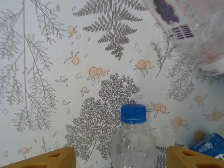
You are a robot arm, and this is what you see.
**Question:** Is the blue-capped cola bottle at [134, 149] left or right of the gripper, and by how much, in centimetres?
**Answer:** right: 1.5cm

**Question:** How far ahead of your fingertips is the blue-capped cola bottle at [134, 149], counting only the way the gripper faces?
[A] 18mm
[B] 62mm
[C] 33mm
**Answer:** [B]

